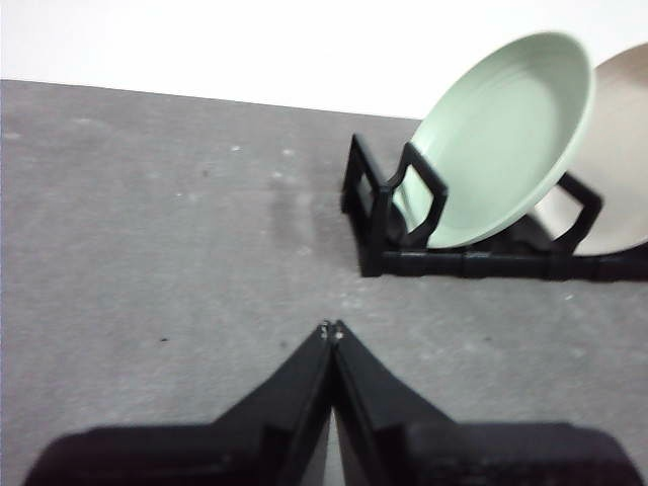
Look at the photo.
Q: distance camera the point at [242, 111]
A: 66.6 cm or so.
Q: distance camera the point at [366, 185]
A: 38.4 cm or so.
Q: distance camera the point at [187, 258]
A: 35.2 cm or so.
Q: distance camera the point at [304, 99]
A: 72.3 cm or so.
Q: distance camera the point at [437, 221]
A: 37.1 cm or so.
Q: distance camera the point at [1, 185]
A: 40.2 cm or so.
